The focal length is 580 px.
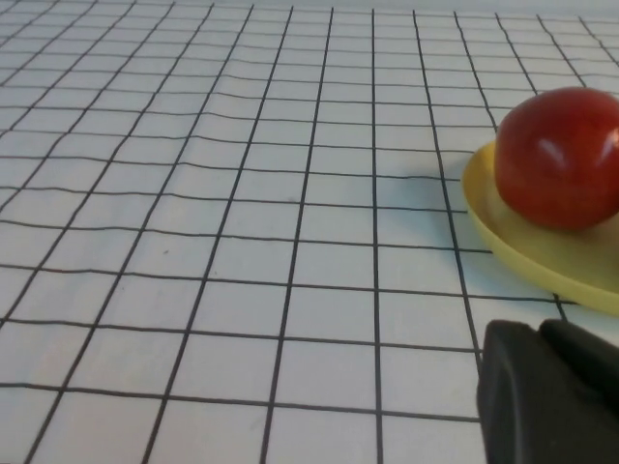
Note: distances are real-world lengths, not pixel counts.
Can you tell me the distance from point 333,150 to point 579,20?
39.6cm

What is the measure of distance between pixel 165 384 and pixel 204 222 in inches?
4.91

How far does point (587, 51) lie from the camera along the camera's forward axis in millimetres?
582

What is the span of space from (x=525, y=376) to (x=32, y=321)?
11.01 inches

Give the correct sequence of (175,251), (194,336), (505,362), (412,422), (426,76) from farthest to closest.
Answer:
(426,76)
(175,251)
(194,336)
(412,422)
(505,362)

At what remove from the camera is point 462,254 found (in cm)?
34.4

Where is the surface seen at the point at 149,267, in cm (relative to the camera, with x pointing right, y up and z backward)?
(-9.0, -1.6, -33.8)

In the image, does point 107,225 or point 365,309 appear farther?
point 107,225

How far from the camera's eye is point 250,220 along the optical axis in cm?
37.2

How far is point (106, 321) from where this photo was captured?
305 millimetres

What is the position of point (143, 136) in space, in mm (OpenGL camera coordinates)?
(-127, 81, -459)

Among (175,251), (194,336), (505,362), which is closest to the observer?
(505,362)

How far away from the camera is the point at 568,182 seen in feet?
1.036

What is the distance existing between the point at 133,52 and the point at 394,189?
1.141 ft

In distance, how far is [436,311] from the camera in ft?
1.009

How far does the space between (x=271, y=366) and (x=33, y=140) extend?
296 mm

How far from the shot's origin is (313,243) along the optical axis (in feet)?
1.160

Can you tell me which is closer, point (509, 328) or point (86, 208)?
point (509, 328)

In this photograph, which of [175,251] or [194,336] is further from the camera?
[175,251]

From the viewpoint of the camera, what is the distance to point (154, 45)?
0.614m

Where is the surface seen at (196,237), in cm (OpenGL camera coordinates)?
(-6.7, 0.1, -36.0)

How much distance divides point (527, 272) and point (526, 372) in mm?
240

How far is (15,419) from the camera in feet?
0.853
